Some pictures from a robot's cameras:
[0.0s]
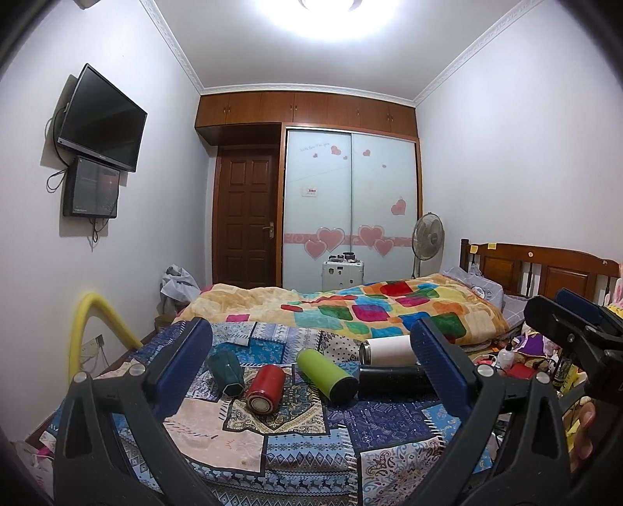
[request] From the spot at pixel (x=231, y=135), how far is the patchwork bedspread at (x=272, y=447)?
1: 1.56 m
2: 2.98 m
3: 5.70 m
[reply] 2
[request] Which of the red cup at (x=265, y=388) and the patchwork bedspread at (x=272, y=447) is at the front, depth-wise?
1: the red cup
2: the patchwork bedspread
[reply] 2
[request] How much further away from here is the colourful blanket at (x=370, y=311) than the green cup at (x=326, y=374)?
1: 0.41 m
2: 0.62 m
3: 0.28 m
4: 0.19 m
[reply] 2
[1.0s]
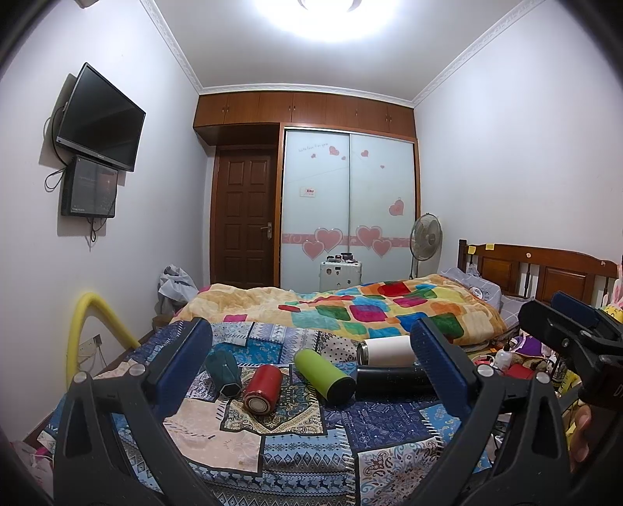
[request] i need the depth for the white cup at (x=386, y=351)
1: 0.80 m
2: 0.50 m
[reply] 2
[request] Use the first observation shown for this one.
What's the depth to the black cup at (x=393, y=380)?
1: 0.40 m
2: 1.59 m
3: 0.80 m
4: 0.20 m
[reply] 1
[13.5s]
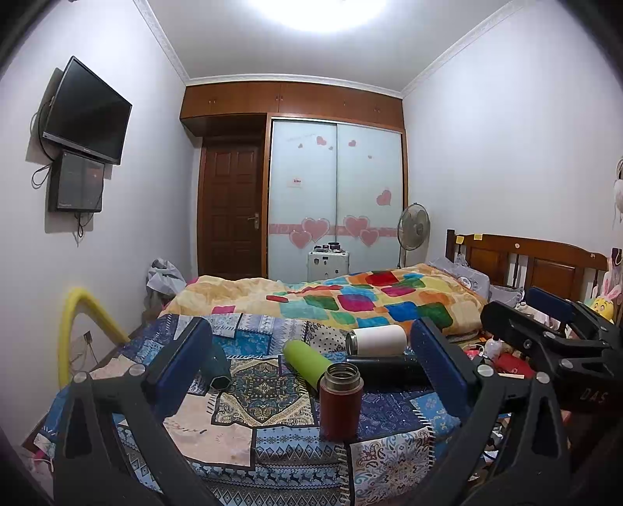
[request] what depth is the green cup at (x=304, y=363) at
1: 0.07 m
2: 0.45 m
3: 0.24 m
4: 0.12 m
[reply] 2
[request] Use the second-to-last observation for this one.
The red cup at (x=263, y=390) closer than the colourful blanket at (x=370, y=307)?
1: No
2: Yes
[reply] 2
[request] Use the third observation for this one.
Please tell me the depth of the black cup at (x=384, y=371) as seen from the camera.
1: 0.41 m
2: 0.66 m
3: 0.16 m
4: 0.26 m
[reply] 1
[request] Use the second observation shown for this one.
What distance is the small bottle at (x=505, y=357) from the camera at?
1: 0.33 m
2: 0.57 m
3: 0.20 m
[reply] 2
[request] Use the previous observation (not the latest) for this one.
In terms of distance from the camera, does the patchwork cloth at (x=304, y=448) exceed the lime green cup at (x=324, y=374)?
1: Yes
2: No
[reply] 2
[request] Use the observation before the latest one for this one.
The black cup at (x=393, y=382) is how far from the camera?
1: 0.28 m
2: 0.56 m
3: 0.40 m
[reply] 3
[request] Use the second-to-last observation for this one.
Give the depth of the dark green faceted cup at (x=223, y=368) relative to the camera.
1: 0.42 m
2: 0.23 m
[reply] 1
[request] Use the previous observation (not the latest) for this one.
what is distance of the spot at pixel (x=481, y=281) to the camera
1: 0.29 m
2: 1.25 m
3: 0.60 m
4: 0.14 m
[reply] 2
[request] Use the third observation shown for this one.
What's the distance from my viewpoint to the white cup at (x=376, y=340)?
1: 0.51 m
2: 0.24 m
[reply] 1
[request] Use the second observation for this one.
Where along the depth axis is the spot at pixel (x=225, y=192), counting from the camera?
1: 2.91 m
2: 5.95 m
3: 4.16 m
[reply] 1
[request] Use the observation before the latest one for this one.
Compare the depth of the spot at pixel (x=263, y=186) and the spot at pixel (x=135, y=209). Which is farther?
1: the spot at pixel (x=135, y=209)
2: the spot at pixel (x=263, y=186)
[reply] 2
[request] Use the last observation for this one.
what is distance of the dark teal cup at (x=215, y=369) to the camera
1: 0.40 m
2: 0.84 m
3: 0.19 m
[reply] 1
